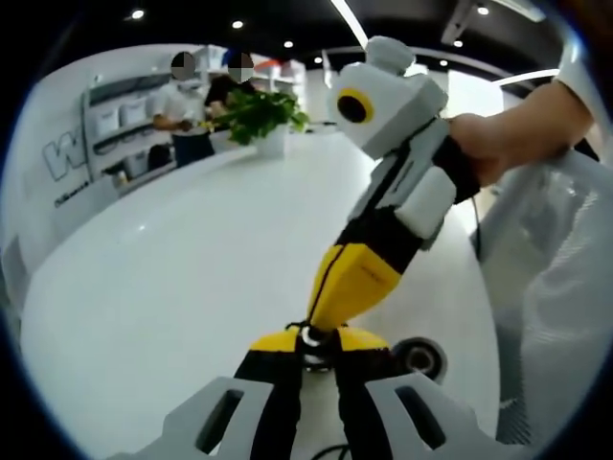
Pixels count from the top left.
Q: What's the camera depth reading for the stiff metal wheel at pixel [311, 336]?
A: 0.116 metres
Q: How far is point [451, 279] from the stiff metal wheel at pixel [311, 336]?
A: 0.154 metres
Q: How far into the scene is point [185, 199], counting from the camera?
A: 0.430 metres
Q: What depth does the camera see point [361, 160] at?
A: 0.608 metres
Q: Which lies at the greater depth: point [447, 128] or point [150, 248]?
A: point [150, 248]
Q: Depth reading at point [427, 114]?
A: 0.090 metres
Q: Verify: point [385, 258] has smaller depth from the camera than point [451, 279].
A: yes
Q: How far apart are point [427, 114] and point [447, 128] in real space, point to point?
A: 0.017 metres
